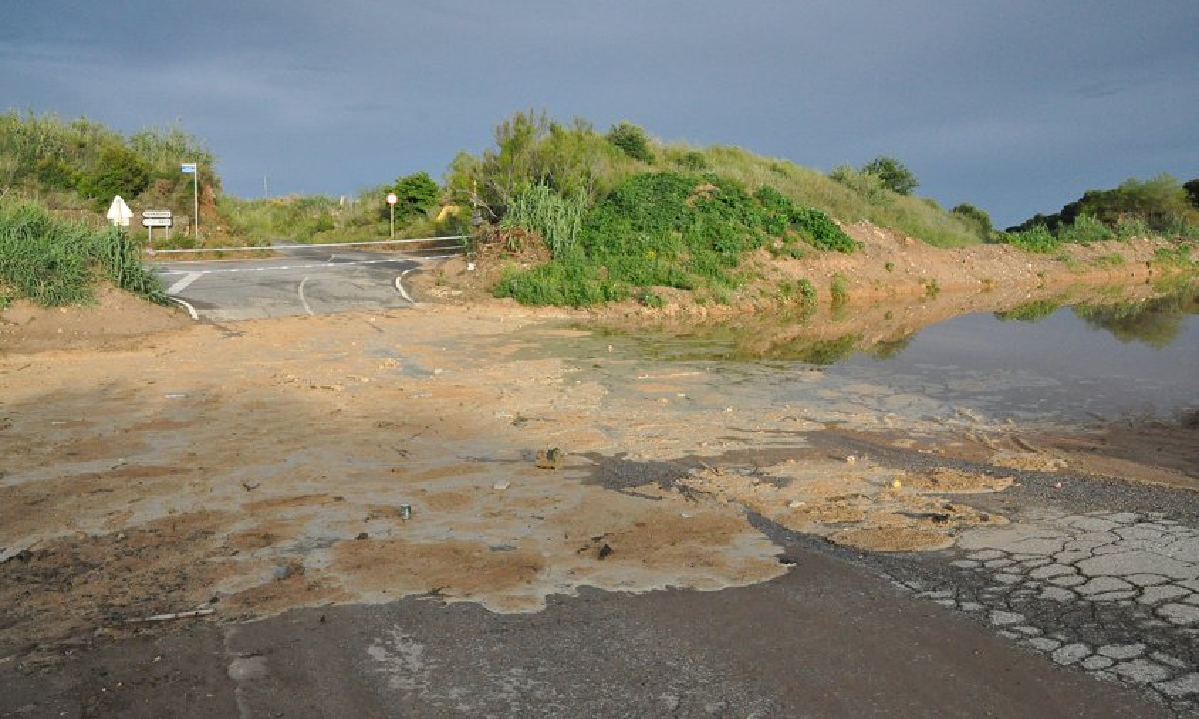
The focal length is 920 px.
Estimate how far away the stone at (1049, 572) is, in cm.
578.5
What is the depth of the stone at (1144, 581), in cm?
556.2
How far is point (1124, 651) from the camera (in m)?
4.711
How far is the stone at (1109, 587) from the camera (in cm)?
552.0
